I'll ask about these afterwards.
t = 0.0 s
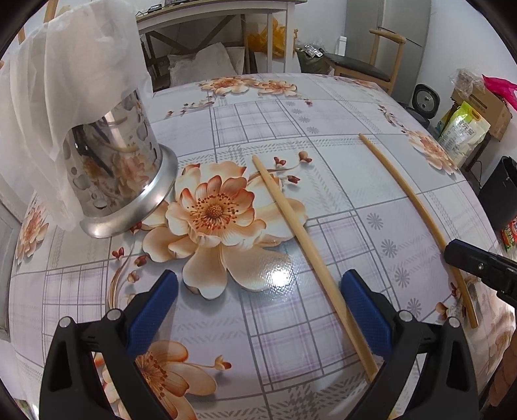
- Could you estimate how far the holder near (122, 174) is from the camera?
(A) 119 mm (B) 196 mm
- A
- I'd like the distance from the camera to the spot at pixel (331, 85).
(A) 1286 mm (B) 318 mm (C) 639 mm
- B
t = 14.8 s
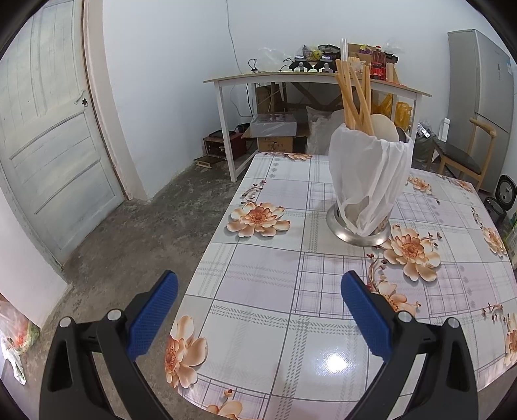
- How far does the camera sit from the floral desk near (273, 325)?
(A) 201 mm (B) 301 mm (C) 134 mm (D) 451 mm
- A
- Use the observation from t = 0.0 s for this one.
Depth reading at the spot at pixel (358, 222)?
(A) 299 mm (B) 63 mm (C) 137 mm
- C
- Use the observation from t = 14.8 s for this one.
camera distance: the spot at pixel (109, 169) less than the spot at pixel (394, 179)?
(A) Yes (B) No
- B
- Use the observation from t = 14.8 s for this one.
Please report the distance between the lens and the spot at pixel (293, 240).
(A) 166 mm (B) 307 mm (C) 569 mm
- B
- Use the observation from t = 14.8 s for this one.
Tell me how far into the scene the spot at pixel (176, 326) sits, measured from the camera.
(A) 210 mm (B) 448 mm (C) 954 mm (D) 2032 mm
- A
